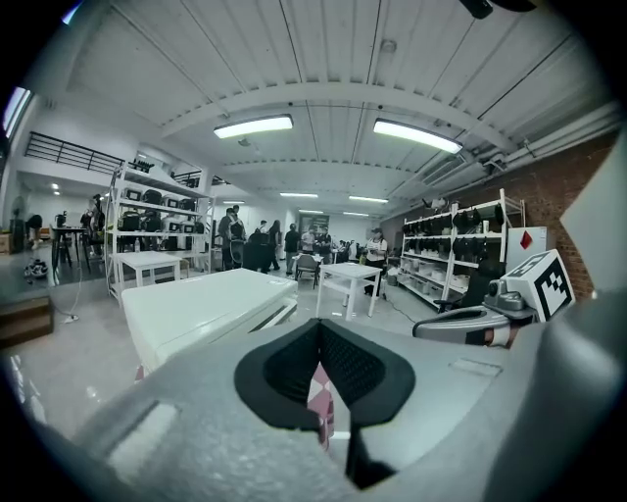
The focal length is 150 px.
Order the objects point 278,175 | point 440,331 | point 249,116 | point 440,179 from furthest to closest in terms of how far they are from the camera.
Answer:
point 278,175 > point 440,179 > point 249,116 > point 440,331

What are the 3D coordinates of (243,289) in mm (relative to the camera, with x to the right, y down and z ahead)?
(-187, 113, 351)

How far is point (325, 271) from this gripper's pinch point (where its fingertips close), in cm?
181.2

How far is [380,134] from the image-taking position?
1.910 m

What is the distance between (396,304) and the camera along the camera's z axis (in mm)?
2574

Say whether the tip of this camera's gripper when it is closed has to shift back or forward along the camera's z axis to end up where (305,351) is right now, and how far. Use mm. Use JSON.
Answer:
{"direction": "back", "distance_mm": 27}

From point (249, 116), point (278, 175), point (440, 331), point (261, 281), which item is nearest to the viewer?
point (440, 331)

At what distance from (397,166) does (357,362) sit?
12.158 ft

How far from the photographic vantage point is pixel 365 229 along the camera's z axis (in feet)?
16.326

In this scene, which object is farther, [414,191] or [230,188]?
[230,188]

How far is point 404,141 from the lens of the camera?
1.928 meters

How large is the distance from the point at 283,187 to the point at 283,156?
1.776 metres

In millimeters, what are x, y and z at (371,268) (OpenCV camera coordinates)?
(851, 334, 2151)

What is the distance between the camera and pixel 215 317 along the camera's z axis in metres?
0.209

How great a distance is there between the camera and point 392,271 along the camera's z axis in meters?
4.056

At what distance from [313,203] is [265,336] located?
5.196 meters

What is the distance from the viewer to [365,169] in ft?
10.276

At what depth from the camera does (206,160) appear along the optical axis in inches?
105.24

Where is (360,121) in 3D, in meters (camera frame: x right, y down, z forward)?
(0.636, -1.803, 1.701)

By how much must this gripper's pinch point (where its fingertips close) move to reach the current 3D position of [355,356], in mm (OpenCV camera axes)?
(13, 5, -44)

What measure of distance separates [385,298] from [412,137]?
287.9 centimetres

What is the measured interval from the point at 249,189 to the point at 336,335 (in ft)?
17.049

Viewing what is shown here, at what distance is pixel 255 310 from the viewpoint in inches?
10.84

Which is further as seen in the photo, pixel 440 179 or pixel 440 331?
pixel 440 179

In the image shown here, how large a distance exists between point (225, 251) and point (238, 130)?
226.7 cm

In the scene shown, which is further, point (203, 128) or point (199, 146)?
point (199, 146)

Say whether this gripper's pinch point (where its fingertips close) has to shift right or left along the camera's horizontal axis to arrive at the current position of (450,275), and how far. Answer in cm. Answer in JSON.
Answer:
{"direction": "right", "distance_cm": 233.3}
